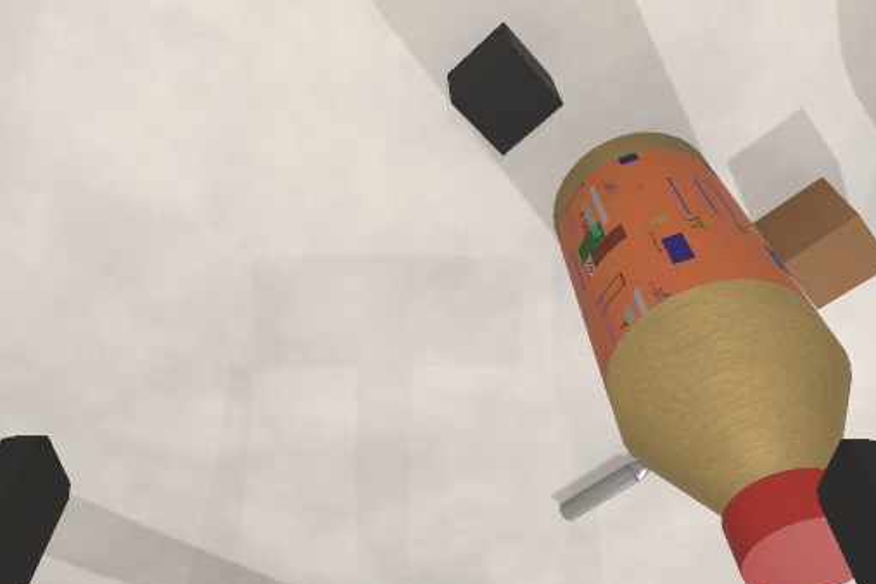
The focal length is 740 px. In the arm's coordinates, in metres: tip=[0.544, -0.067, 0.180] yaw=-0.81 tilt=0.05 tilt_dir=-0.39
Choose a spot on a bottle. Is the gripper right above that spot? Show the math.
Bottle: at (709, 353)
Where the gripper would land: (419, 48)
Error right in the picture: about 0.068 m
Error up in the picture: about -0.037 m
Picture right, in the arm's axes = (cos(yaw), sin(yaw)) = (cos(-0.81), sin(-0.81)) = (0.689, -0.724)
Picture up, in the arm's axes = (-sin(yaw), cos(yaw)) = (0.724, 0.689)
Move = error right * picture right + error up * picture up = 0.068 * (0.689, -0.724) + (-0.037) * (0.724, 0.689) = (0.020, -0.075) m
Goal = tip + move = (0.544, -0.067) + (0.020, -0.075) = (0.564, -0.142) m
Distance to move = sqrt(0.020^2 + (-0.075)^2) = 0.078 m
Lined up (within 0.02 m)? 0.078 >= 0.02, so no
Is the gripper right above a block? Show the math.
Block: at (503, 90)
Where the gripper would land: (419, 48)
Error right in the picture: about 0.026 m
Error up in the picture: about -0.005 m
Picture right, in the arm's axes = (cos(yaw), sin(yaw)) = (cos(-0.81), sin(-0.81)) = (0.689, -0.724)
Picture up, in the arm's axes = (-sin(yaw), cos(yaw)) = (0.724, 0.689)
Move = error right * picture right + error up * picture up = 0.026 * (0.689, -0.724) + (-0.005) * (0.724, 0.689) = (0.014, -0.022) m
Goal = tip + move = (0.544, -0.067) + (0.014, -0.022) = (0.558, -0.089) m
Distance to move = sqrt(0.014^2 + (-0.022)^2) = 0.026 m
Lined up (within 0.02 m)? 0.026 >= 0.02, so no
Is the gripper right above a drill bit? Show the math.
Drill bit: at (603, 489)
Where the gripper would land: (419, 48)
Error right in the picture: about 0.091 m
Error up in the picture: about -0.219 m
Picture right, in the arm's axes = (cos(yaw), sin(yaw)) = (cos(-0.81), sin(-0.81)) = (0.689, -0.724)
Picture up, in the arm's axes = (-sin(yaw), cos(yaw)) = (0.724, 0.689)
Move = error right * picture right + error up * picture up = 0.091 * (0.689, -0.724) + (-0.219) * (0.724, 0.689) = (-0.096, -0.217) m
Goal = tip + move = (0.544, -0.067) + (-0.096, -0.217) = (0.448, -0.284) m
Distance to move = sqrt((-0.096)^2 + (-0.217)^2) = 0.237 m
Lined up (within 0.02 m)? 0.237 >= 0.02, so no
